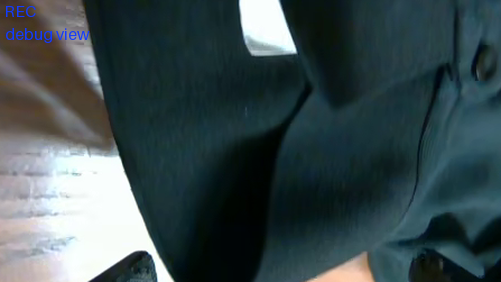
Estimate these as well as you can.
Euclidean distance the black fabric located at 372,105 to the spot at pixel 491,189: 5.5 inches
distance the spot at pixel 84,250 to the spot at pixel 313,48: 4.0 inches
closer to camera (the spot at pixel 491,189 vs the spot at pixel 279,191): the spot at pixel 279,191
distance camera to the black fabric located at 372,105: 5.3 inches
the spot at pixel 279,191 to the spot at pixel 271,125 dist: 0.9 inches
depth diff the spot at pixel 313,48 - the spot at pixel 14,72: 0.8 inches
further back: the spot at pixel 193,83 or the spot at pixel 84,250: the spot at pixel 84,250
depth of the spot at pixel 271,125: 4.7 inches
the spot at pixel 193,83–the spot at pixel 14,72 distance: 1.7 inches
